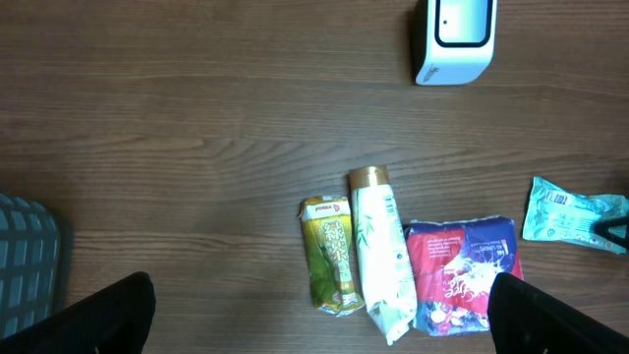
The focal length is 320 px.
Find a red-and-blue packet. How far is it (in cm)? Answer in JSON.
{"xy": [462, 251], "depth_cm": 36.1}
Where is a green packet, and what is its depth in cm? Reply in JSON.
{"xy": [326, 215], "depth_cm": 37.1}
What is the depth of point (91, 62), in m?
0.42
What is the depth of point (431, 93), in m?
0.45
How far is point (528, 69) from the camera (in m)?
0.47
